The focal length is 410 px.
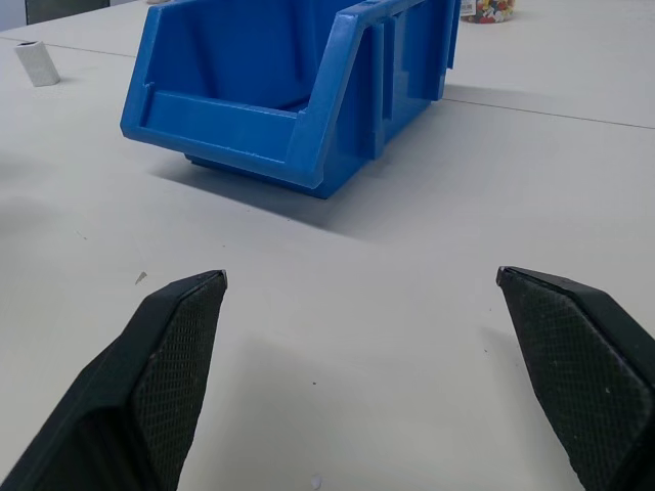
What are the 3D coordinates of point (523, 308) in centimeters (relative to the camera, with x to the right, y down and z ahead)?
(4.6, 1.4, 9.1)

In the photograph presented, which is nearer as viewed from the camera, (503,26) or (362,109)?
(362,109)

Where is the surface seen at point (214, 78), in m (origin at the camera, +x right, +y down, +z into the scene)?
(-0.061, -0.096, 0.228)

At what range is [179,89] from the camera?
213 mm

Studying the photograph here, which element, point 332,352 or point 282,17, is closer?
point 332,352

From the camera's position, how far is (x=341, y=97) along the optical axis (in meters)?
0.159

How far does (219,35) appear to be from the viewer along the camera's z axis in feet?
0.737

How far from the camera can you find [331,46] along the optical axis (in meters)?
0.157

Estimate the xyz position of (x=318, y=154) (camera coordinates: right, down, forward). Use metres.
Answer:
(-0.001, -0.036, 0.158)

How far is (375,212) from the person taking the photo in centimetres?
18.9

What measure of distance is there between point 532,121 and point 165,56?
0.218 meters

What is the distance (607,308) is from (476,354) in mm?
54

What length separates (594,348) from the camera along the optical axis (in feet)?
0.219

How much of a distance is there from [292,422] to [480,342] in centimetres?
6.2

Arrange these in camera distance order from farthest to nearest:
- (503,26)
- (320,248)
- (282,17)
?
(503,26), (282,17), (320,248)

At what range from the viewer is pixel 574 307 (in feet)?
0.238

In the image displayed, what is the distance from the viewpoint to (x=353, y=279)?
0.153 m

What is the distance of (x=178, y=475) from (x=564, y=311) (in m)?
0.077

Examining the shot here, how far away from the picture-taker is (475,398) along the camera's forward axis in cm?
11.0

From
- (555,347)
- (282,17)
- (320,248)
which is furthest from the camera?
(282,17)

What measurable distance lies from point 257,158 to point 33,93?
340 millimetres

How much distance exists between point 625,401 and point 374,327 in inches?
3.05
